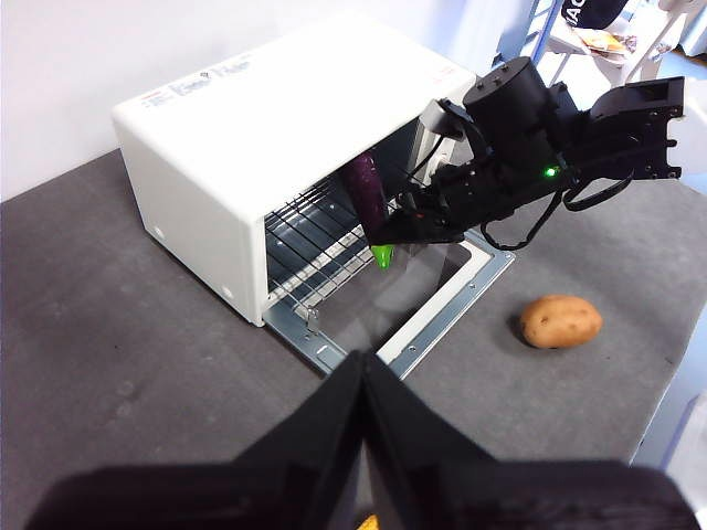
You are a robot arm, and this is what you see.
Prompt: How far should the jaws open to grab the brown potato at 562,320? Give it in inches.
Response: 2.4 in

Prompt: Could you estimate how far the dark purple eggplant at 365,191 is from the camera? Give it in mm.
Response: 549 mm

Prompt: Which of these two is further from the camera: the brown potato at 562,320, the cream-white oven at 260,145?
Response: The brown potato

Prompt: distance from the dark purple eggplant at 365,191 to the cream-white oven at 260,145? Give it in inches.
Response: 5.1 in

